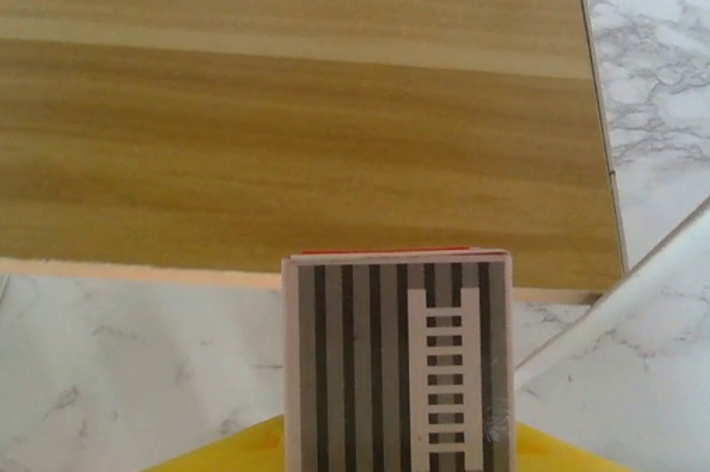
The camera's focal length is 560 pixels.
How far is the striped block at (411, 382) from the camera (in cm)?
6.5
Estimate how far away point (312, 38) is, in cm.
19.0
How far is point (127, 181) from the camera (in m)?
0.161
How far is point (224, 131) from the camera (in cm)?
17.1
